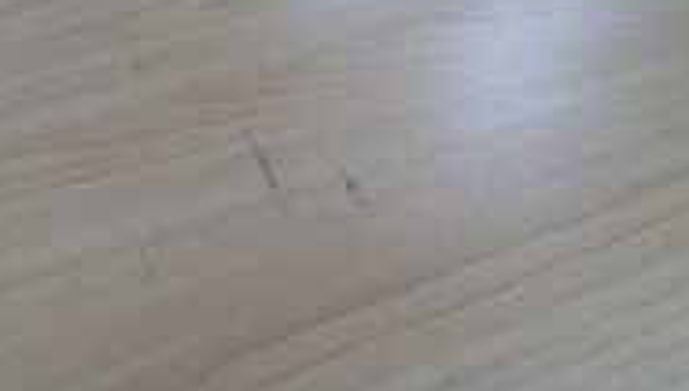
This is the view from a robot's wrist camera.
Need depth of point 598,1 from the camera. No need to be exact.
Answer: Approximately 30 centimetres
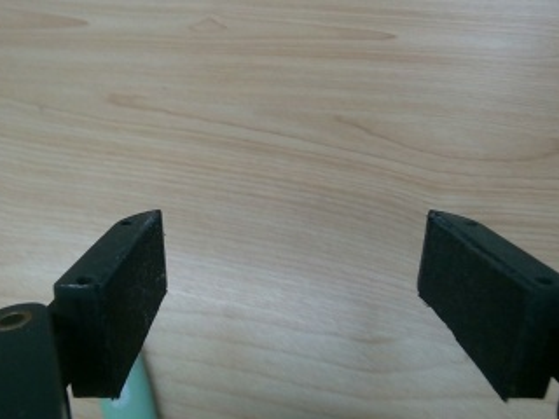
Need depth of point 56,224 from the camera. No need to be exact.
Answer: Approximately 16 centimetres
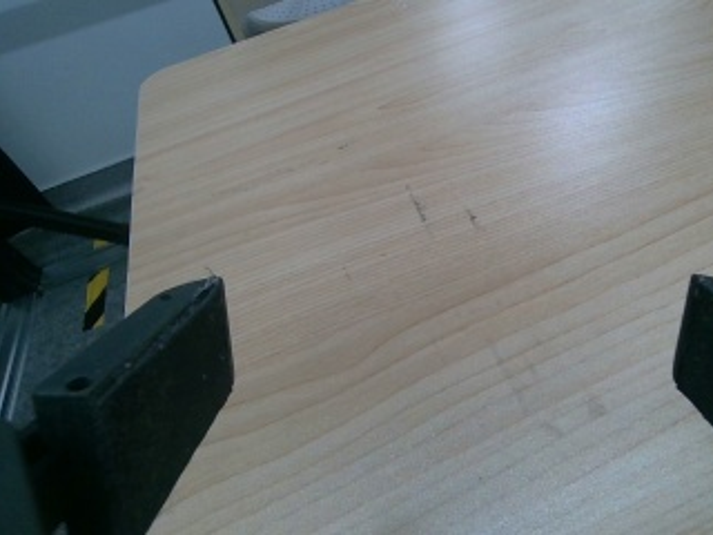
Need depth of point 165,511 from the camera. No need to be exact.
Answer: Approximately 17 centimetres
